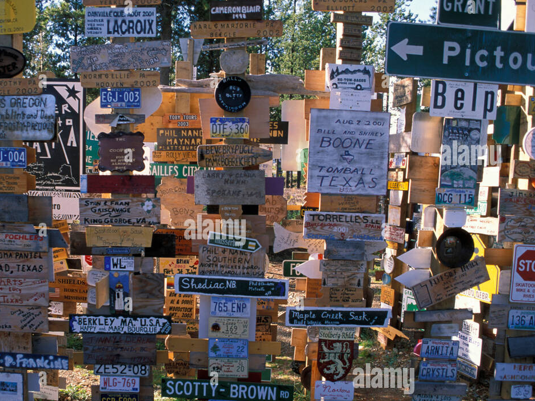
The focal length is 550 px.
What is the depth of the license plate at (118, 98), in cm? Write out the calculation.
Opposite edges: (99, 98), (141, 98)
Actual span ≈ 33.7 cm
Span in pixels = 141 - 99 = 42 px
Depth = focal length * actual span / span in pixels = 550 * 33.7 / 42 = 441.3 cm
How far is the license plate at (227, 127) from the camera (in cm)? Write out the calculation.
Opposite edges: (209, 127), (249, 127)
Actual span ≈ 32.8 cm
Span in pixels = 249 - 209 = 40 px
Depth = focal length * actual span / span in pixels = 550 * 32.8 / 40 = 451.0 cm
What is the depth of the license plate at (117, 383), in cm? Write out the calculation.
Opposite edges: (99, 383), (139, 384)
Actual span ≈ 34.2 cm
Span in pixels = sqrt((139 - 99)^2 + (384 - 383)^2) = 40 px
Depth = focal length * actual span / span in pixels = 550 * 34.2 / 40 = 470.2 cm
